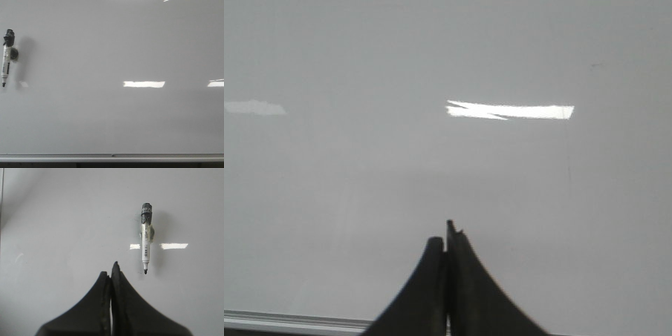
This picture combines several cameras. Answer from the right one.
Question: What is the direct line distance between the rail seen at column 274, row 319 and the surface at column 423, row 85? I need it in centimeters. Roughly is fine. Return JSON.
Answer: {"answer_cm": 27}

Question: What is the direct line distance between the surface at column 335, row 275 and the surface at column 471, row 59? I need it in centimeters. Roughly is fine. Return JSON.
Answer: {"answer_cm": 24}

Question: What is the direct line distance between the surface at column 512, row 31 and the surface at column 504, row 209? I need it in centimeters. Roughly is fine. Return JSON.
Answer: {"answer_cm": 16}

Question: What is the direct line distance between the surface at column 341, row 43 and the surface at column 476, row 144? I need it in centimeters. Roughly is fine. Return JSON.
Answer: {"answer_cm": 16}

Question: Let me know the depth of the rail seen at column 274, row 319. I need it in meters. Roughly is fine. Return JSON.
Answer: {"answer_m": 0.37}

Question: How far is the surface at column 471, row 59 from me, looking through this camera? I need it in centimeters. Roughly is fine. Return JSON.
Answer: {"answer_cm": 33}

